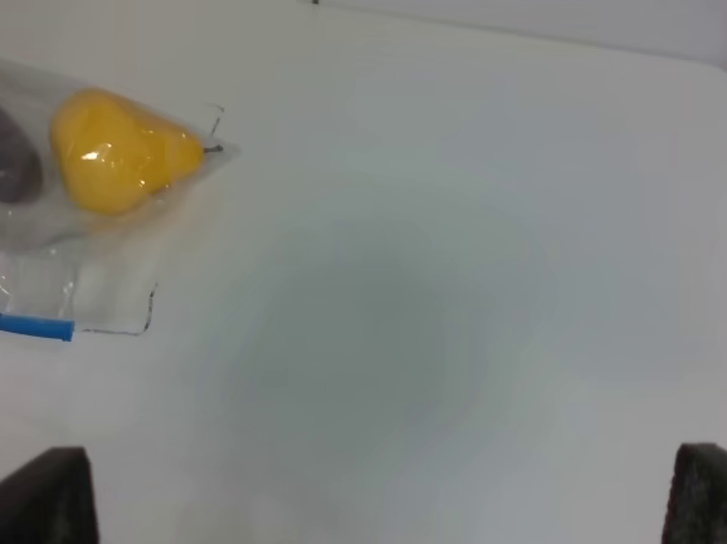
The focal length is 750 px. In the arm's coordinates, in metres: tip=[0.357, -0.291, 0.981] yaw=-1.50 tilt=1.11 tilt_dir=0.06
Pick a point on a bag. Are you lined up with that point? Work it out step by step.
Bag: at (67, 166)
Spot straight below the gripper: below the image
Gap right in the image ≈ -0.182 m
Gap up in the image ≈ 0.332 m
Image right, in the arm's axes = (cos(yaw), sin(yaw)) = (cos(-1.50), sin(-1.50)) = (0.071, -0.997)
Image up, in the arm's axes = (-sin(yaw), cos(yaw)) = (0.997, 0.071)
Move = gap right × image right + gap up × image up = -0.182 × (0.071, -0.997) + 0.332 × (0.997, 0.071) = (0.318, 0.205) m
New position = tip + move = (0.357, -0.291) + (0.318, 0.205) = (0.675, -0.086) m
Length of the move = √(0.318² + 0.205²) = 0.378 m
Lined up (within 0.02 m)? 0.378 ≥ 0.02, so no
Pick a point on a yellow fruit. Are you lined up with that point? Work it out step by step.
Yellow fruit: at (120, 153)
Spot straight below the gripper: below the image
Gap right in the image ≈ -0.149 m
Gap up in the image ≈ 0.338 m
Image right, in the arm's axes = (cos(yaw), sin(yaw)) = (cos(-1.50), sin(-1.50)) = (0.071, -0.997)
Image up, in the arm's axes = (-sin(yaw), cos(yaw)) = (0.997, 0.071)
Move = gap right × image right + gap up × image up = -0.149 × (0.071, -0.997) + 0.338 × (0.997, 0.071) = (0.326, 0.173) m
New position = tip + move = (0.357, -0.291) + (0.326, 0.173) = (0.683, -0.118) m
Length of the move = √(0.326² + 0.173²) = 0.369 m
Lined up (within 0.02 m)? 0.369 ≥ 0.02, so no
